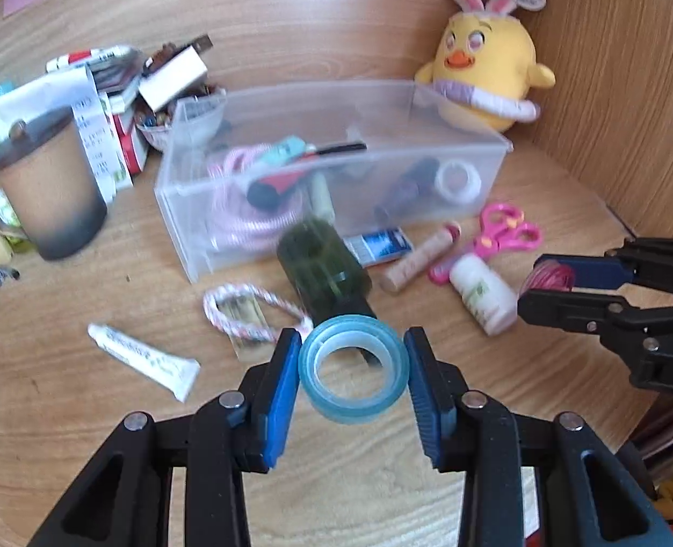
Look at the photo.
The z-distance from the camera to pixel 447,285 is 0.223 m.
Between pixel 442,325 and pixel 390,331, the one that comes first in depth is pixel 390,331.
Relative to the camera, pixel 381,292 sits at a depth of 0.218 m.
